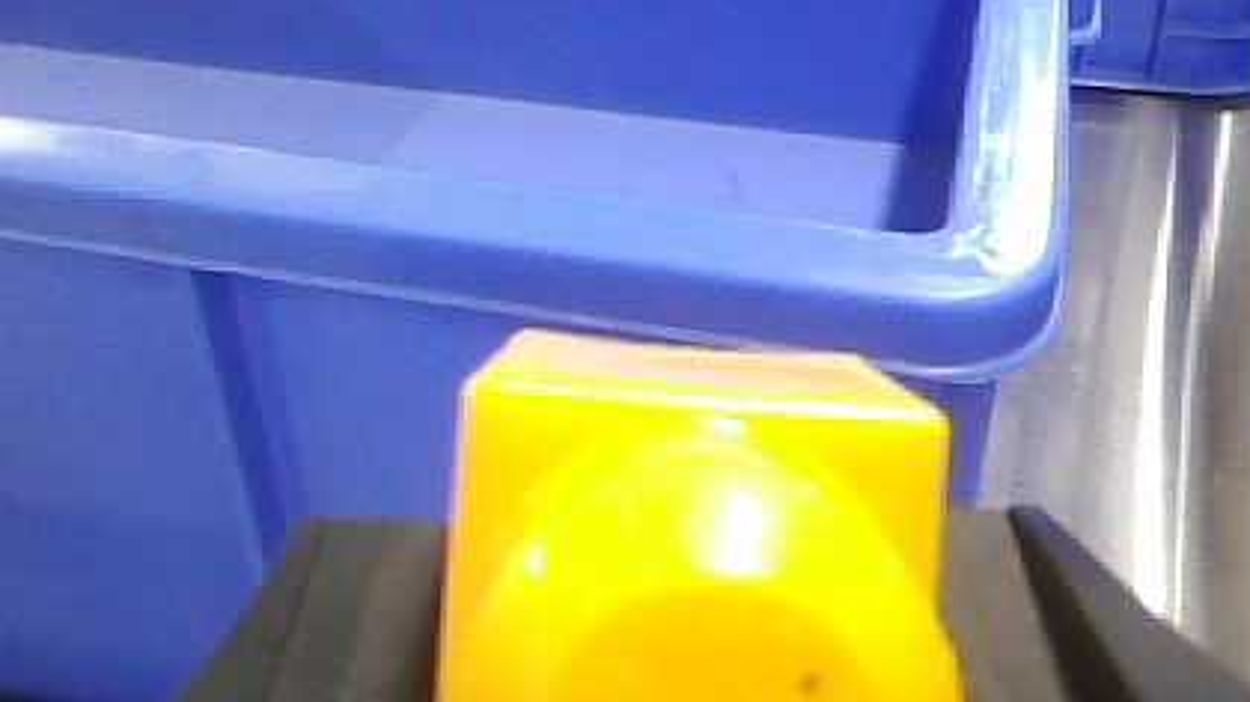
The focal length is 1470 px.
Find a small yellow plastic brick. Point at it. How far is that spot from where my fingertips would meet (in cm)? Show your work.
Where the fingertips would meet: pixel (664, 596), depth ~ 12.0 cm
Small yellow plastic brick: pixel (697, 700), depth ~ 7.6 cm
Forward = object depth - fingertip depth = 7.6 - 12.0 = -4.4 cm
Right of the fingertips ~ 0.2 cm
Down from the fingertips ~ -0.6 cm
Total distance = sqrt(forward**2 + right**2 + down**2) = sqrt((-4.4)**2 + 0.2**2 + (-0.6)**2) = 4.4 cm
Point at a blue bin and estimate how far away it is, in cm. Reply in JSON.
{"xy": [227, 40], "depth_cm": 62.6}
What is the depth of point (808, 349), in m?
0.218
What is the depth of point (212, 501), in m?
0.292
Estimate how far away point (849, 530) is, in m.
0.082
